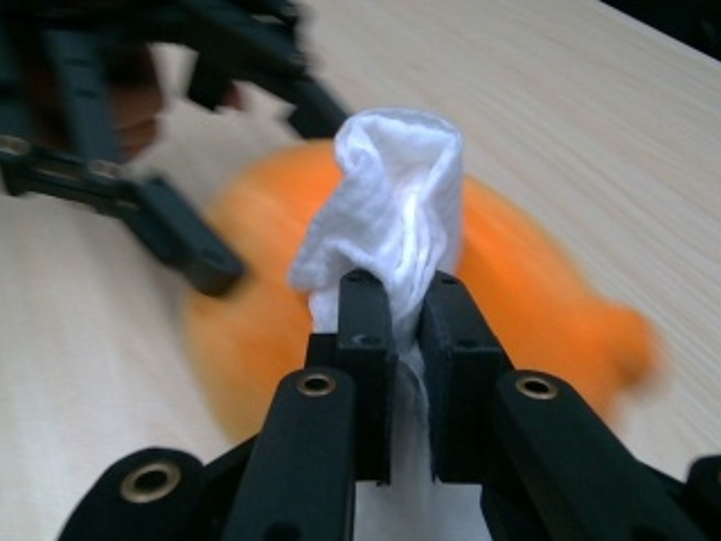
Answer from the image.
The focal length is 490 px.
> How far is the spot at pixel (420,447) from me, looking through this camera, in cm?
8.6
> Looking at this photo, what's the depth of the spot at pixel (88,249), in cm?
25.0
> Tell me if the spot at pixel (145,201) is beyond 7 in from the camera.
nope
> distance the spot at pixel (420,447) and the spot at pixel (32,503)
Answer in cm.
16.5
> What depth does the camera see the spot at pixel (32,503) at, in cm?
17.4
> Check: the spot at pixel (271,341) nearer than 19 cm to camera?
yep
